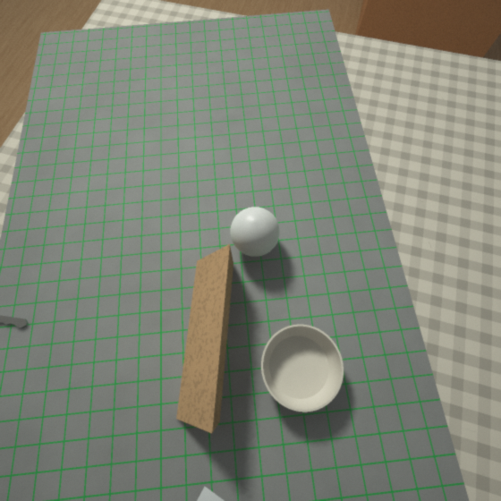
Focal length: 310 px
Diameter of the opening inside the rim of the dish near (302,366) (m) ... 0.06 m
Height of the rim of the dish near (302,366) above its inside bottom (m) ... 0.02 m
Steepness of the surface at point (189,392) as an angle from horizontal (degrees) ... 54°
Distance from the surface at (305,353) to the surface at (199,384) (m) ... 0.09 m
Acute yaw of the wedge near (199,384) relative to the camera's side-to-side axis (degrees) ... 86°
